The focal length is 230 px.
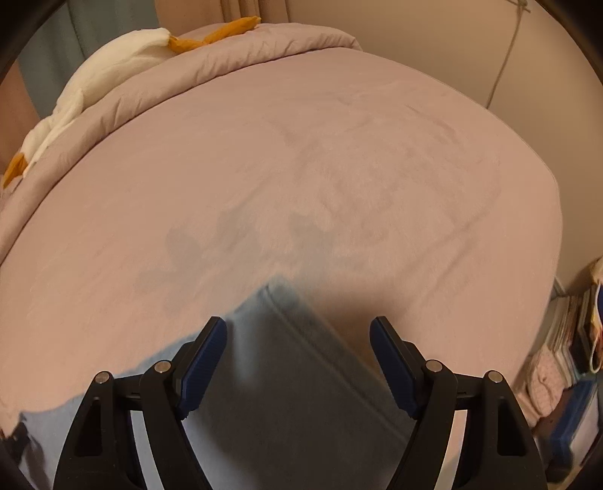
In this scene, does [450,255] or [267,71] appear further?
[267,71]

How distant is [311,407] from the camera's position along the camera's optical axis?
110 millimetres

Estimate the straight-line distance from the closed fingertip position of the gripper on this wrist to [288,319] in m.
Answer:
0.010

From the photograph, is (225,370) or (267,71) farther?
(267,71)

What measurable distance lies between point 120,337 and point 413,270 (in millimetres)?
224

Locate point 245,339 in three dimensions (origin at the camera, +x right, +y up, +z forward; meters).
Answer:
(-0.033, -0.049, 0.131)

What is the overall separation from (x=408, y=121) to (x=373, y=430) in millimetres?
313

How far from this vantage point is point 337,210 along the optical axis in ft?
0.560

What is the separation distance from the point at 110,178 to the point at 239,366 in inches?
12.47

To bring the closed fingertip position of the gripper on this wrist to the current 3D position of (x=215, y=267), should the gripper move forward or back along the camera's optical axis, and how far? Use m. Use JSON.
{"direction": "forward", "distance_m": 0.027}

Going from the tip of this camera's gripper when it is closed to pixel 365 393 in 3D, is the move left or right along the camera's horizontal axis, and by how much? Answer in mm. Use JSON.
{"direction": "right", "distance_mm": 35}

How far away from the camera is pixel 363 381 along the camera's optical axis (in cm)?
11.5

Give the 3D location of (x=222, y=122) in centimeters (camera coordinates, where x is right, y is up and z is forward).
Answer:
(-10.1, 17.7, 25.4)

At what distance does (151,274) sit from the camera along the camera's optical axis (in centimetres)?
15.7

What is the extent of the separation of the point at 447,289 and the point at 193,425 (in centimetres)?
18.9

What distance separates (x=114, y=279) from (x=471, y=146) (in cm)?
41.8

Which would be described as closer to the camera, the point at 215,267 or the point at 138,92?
the point at 215,267

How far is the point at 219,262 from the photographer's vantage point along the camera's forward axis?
15.8 cm

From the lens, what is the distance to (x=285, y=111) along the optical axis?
0.253m

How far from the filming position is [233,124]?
24.8 cm

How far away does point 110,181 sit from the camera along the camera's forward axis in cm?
23.1

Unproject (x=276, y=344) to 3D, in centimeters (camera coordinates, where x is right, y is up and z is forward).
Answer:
(-1.4, -5.0, 12.9)

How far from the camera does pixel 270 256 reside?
0.515 feet

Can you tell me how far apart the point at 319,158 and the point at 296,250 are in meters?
0.098

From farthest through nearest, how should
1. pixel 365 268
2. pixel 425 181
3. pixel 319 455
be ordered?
pixel 425 181
pixel 365 268
pixel 319 455

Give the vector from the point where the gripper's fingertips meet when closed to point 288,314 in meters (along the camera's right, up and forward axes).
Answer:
(-0.008, 0.002, 0.008)

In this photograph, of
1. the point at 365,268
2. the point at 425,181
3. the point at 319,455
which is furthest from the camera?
the point at 425,181
